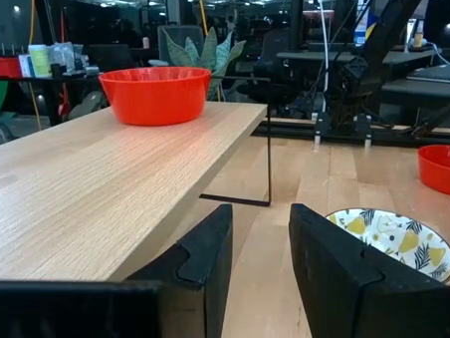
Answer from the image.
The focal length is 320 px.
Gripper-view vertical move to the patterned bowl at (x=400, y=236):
down
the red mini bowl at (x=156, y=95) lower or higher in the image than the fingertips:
higher
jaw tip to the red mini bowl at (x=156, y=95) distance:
9.4 inches
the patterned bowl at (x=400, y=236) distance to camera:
13.5 inches
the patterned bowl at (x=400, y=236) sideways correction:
6.6 inches right
